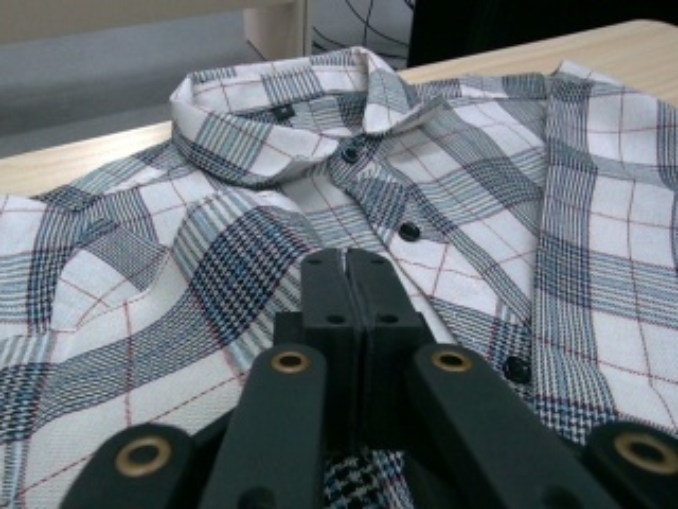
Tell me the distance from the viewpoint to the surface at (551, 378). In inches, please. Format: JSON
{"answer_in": 7.3}
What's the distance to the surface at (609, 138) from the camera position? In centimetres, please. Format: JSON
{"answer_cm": 31.4}
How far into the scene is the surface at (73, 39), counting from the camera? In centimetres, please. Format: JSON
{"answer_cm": 193.4}
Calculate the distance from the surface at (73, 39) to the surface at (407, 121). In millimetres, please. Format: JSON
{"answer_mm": 2235}
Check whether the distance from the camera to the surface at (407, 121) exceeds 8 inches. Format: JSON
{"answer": true}
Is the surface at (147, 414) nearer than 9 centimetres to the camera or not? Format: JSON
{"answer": false}
